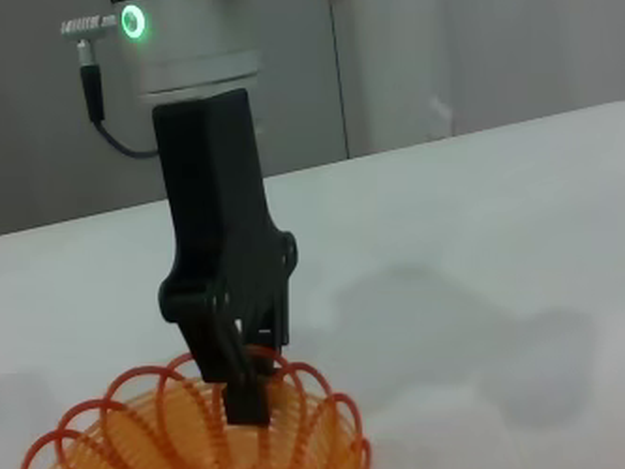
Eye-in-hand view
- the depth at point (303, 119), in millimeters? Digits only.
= 1894
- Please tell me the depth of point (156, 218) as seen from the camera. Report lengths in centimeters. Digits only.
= 76.2
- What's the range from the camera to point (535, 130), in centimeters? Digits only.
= 84.1
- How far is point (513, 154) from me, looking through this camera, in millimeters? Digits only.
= 807
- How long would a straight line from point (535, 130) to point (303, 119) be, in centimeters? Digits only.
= 107.5
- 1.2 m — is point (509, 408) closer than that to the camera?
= yes
